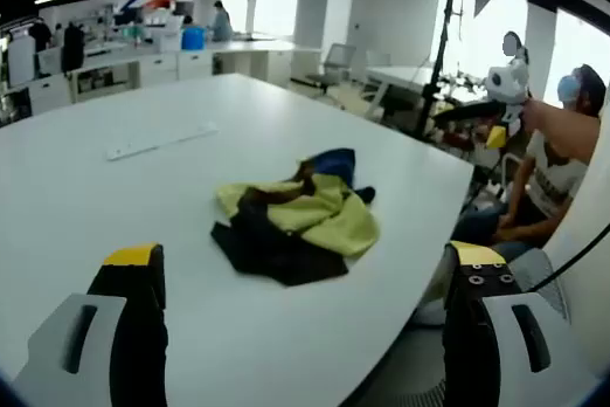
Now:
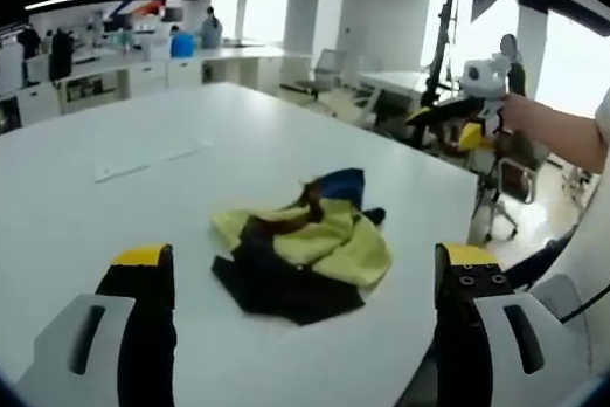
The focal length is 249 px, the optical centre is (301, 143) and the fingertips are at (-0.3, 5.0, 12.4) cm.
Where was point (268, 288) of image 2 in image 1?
[261, 253]
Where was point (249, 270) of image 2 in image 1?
[244, 235]
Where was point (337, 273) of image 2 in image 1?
[325, 242]
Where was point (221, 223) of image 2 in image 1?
[223, 195]
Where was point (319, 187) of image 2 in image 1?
[313, 164]
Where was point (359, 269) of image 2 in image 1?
[346, 240]
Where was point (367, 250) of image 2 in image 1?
[355, 224]
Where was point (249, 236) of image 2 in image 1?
[246, 205]
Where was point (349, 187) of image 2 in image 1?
[341, 164]
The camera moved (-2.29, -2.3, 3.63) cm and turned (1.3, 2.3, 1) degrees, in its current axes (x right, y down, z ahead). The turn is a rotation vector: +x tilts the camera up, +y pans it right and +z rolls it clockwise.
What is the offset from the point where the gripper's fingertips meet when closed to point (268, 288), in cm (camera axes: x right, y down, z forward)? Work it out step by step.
Same point in image 1: (261, 253)
Lens distortion: too large to triangulate
Depth ≈ 25.3 cm
Right of the camera ≈ -3.9 cm
Down from the camera ≈ 16.9 cm
From the fingertips = (right, down, depth) - fingertips = (-3.9, 16.9, 25.3) - (-0.3, 5.0, 12.4) = (-3.6, 11.9, 12.9) cm
Would the fingertips close on that exact spot? no
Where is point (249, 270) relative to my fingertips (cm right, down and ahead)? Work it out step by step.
Same point in image 1: (244, 235)
Lens distortion: too large to triangulate
Depth ≈ 26.9 cm
Right of the camera ≈ -6.3 cm
Down from the camera ≈ 15.4 cm
From the fingertips = (right, down, depth) - fingertips = (-6.3, 15.4, 26.9) - (-0.3, 5.0, 12.4) = (-6.0, 10.4, 14.5) cm
Would the fingertips close on that exact spot? no
